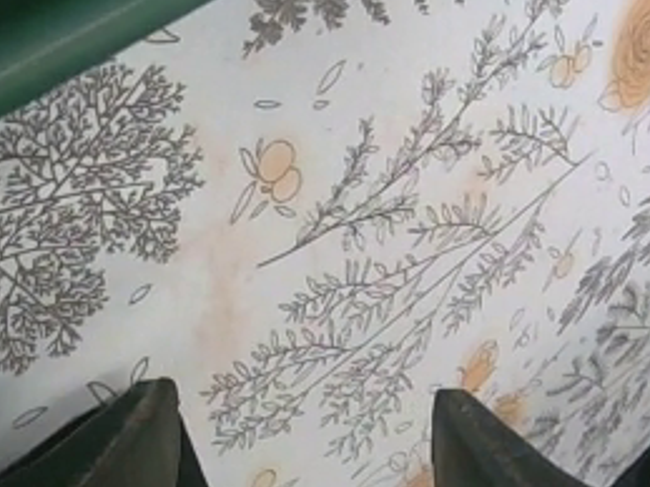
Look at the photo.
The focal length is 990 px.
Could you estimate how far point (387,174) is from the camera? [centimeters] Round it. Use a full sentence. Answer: The distance from the camera to point (387,174) is 24 centimeters.
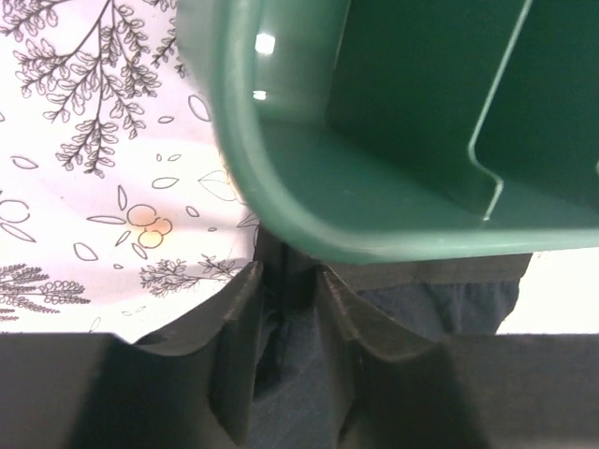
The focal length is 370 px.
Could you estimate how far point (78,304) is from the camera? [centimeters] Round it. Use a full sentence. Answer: The distance from the camera to point (78,304) is 13 centimeters.
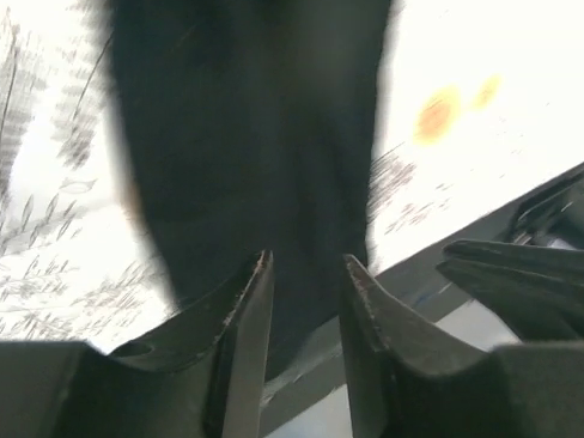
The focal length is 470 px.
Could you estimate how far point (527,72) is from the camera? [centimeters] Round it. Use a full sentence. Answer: The distance from the camera to point (527,72) is 28 centimeters.
